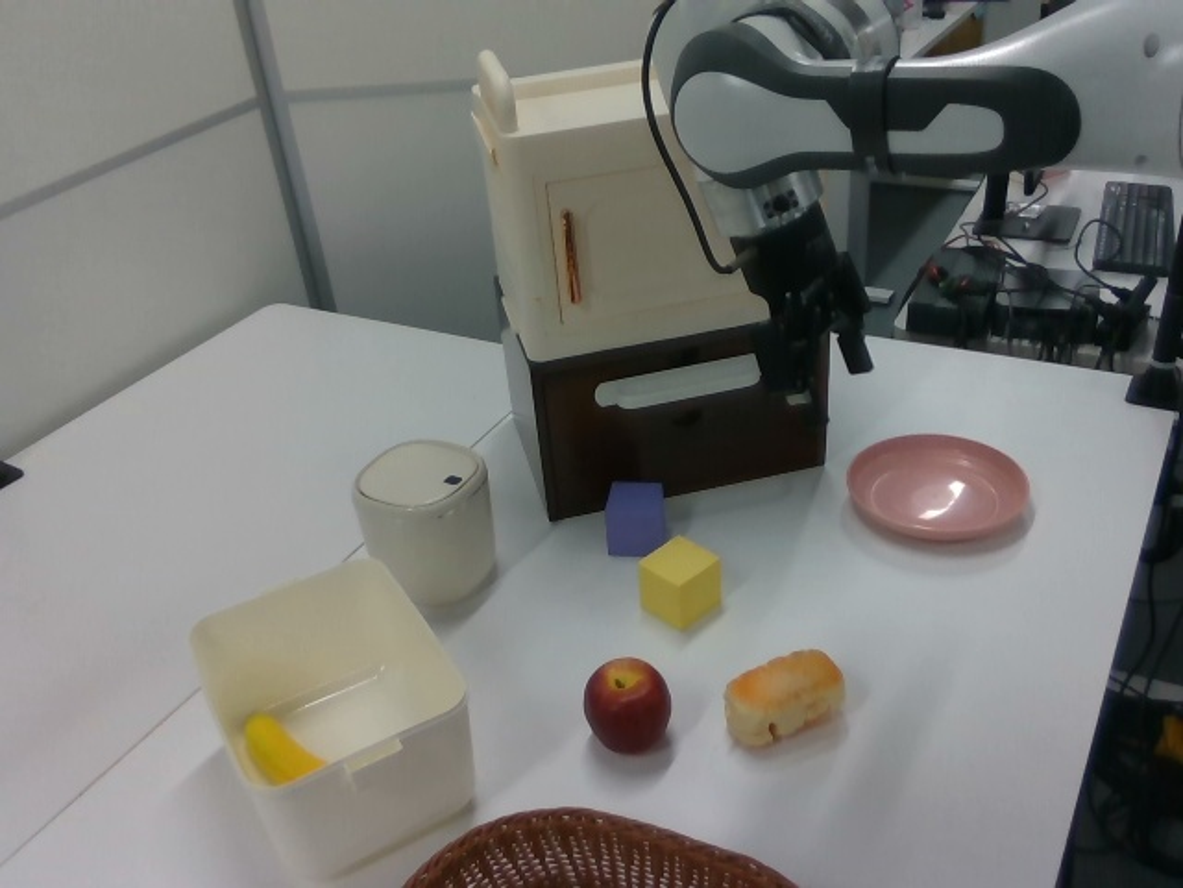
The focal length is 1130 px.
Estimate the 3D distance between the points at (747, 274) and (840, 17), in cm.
21.8
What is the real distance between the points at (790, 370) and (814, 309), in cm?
5.9
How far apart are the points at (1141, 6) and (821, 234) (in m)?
0.304
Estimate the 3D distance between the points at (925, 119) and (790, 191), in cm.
20.5
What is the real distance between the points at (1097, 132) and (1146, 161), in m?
0.035
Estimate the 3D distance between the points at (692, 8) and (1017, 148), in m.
0.279
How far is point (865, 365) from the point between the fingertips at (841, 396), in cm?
4.4
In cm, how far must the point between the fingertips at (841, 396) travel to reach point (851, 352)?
4.8
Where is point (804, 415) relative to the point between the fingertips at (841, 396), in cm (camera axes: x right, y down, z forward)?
-3.9, 1.7, -3.9
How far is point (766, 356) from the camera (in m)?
0.884
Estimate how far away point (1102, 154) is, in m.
0.634
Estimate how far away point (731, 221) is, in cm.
86.9
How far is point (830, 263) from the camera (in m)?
0.884
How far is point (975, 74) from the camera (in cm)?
62.9
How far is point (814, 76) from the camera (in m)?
0.679
